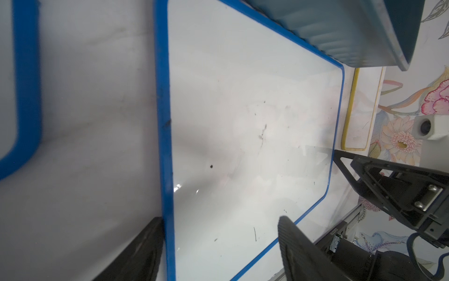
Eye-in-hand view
Tell me how far into the scene the whiteboard seen at 242,121 sits, measured from the camera. In meters, please. Return JSON.

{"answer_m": 0.133}

In the wrist-mounted camera's frame, is an up or a down shift needed to point at the whiteboard seen at 242,121? Return JSON.

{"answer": "up"}

Is the whiteboard seen at 242,121 on the left or right of the gripper as seen in the photo? Return JSON.

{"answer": "right"}

